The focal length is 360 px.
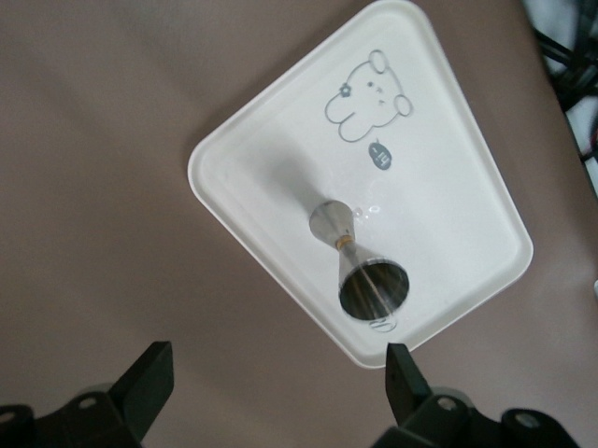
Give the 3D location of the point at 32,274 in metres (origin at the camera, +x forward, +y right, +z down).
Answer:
(0.306, -0.230, 0.040)

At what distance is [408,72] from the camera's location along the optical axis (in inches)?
11.32

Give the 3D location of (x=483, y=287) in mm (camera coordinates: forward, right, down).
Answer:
(392, 198, 64)

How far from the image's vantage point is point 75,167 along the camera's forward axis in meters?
0.276

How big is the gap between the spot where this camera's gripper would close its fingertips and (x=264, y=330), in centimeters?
21.3

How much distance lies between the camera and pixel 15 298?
0.312 meters

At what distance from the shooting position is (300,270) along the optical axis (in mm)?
346

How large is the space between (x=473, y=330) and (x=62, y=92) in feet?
1.509

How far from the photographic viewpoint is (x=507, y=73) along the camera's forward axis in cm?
30.2

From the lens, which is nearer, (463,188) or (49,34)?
(49,34)

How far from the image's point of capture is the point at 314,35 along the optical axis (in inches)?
10.46

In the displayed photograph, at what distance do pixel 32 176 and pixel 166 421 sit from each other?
29.0 cm

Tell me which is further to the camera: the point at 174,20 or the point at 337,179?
the point at 337,179

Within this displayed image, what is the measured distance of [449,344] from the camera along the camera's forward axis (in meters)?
0.424

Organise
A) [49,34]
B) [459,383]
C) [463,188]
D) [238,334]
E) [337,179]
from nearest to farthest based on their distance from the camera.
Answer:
[49,34] → [337,179] → [463,188] → [238,334] → [459,383]

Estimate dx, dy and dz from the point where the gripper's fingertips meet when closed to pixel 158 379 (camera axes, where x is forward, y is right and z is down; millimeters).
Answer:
(-28, -44, -5)

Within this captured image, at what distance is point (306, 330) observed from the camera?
380 mm

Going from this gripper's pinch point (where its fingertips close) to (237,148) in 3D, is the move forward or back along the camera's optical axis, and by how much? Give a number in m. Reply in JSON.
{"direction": "forward", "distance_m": 0.126}

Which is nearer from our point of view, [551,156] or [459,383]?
[551,156]

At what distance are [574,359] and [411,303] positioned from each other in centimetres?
27.1

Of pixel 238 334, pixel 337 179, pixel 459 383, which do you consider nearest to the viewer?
pixel 337 179

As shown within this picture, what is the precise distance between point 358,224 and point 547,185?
194 millimetres

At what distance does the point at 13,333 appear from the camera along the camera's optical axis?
1.067 ft

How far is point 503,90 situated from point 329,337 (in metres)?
0.287

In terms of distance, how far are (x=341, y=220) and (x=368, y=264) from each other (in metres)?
0.097

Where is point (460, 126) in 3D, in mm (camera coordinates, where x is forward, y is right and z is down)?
(313, 137, -88)

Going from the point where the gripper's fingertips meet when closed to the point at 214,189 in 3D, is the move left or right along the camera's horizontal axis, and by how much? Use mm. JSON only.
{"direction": "left", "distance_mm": 62}
